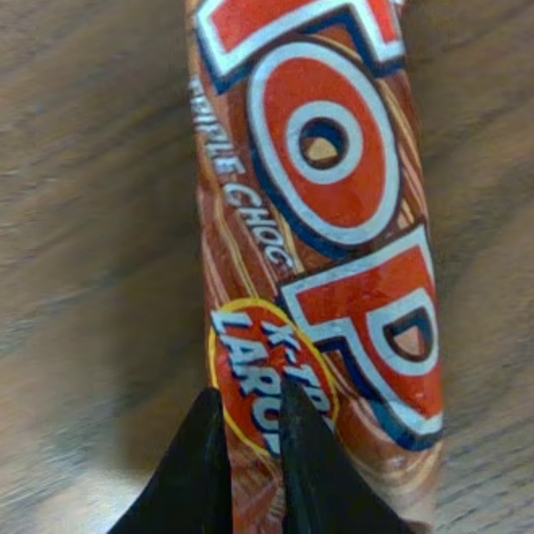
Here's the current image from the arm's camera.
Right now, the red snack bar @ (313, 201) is 4.5 cm from the gripper tips.
